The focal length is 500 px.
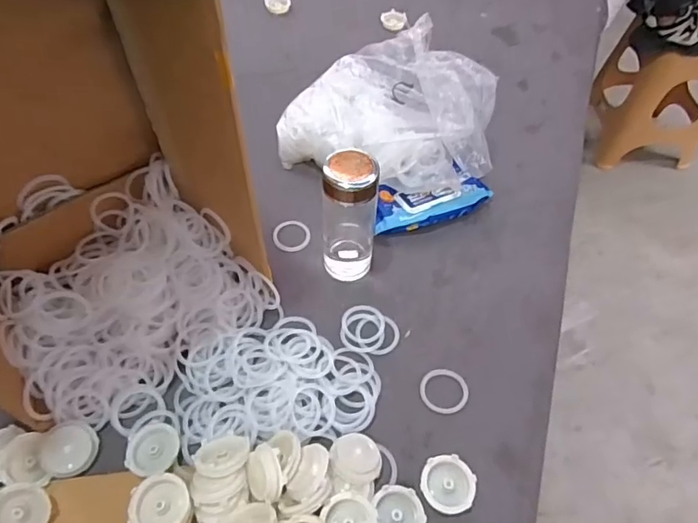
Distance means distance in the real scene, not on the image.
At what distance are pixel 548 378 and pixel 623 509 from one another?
2.650 feet

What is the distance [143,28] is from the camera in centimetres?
44.9

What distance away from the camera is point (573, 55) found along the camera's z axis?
1.10 m

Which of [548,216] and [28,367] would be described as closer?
[28,367]

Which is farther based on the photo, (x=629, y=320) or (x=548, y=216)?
(x=629, y=320)

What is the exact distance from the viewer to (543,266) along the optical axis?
743mm

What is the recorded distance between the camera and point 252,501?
0.55 meters

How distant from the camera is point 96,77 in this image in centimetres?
56.6

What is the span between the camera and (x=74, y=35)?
53.0cm

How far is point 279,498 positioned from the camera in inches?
20.88

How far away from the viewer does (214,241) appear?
2.174 feet

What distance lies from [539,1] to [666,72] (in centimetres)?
71.2

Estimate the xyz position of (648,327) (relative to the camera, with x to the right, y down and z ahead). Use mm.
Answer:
(915, 202, 1559)

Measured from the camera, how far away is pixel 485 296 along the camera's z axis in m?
0.72

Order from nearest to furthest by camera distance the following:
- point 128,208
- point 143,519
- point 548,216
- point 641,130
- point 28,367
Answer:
1. point 143,519
2. point 28,367
3. point 128,208
4. point 548,216
5. point 641,130

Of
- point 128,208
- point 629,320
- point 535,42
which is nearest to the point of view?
point 128,208

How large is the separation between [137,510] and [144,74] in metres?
0.44

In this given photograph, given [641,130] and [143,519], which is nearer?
[143,519]

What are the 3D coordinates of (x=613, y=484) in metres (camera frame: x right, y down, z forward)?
(0.643, 0.540, 1.249)

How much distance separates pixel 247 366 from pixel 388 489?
0.711ft

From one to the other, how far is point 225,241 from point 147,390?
205 millimetres

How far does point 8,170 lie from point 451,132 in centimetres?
55.5

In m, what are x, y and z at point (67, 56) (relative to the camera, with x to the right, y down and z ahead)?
(-0.305, -0.223, 0.538)
